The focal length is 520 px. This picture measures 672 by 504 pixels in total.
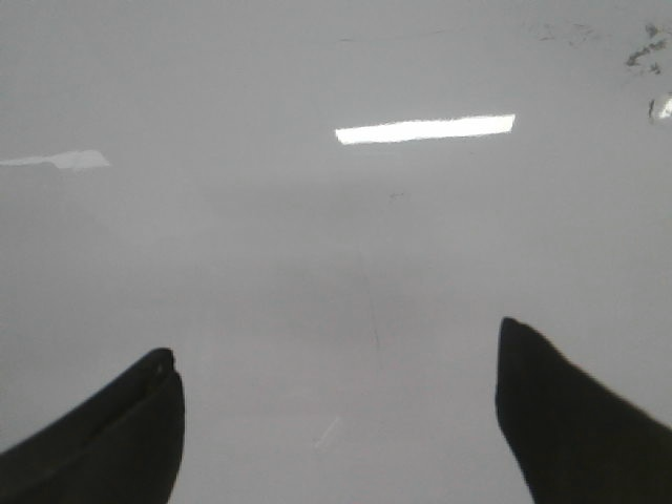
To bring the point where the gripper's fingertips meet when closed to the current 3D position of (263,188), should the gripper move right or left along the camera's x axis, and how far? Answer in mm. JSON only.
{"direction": "left", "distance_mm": 50}

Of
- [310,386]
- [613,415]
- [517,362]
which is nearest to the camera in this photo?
[613,415]

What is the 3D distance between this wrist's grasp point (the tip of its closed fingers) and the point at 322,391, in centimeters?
25.3

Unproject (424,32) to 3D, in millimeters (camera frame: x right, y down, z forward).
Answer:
(59, -132, 331)

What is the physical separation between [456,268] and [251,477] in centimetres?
20.9

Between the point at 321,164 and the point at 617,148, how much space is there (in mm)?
185

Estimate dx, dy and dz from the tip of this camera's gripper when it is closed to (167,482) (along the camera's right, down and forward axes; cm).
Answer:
(-3.6, 1.7, -1.1)

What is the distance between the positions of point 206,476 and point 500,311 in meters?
0.240

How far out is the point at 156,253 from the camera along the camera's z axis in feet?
1.181

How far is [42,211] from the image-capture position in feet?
1.203

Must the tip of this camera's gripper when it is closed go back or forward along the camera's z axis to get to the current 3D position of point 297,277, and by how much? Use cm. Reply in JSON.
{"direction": "forward", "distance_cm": 23.5}

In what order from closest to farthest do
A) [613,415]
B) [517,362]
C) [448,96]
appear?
[613,415] < [517,362] < [448,96]

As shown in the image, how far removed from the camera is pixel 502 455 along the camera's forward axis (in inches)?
13.69

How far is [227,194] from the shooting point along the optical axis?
0.351 m

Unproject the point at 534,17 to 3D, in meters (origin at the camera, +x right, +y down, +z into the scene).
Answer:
(0.126, -0.138, 0.324)

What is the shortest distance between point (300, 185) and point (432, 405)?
173 millimetres

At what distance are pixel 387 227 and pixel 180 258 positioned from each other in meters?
0.145

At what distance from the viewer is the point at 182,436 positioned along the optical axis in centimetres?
11.5

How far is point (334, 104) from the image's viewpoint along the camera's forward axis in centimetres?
34.0

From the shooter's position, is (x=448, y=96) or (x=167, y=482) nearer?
(x=167, y=482)

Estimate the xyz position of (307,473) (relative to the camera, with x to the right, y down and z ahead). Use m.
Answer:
(-0.018, 0.165, 0.368)

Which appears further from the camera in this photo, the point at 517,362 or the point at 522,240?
the point at 522,240

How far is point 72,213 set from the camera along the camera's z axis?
1.195 ft

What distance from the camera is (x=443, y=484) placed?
35.4 centimetres

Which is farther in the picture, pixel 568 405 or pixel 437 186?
pixel 437 186

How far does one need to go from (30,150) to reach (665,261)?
426 millimetres

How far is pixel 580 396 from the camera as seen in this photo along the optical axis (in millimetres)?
86
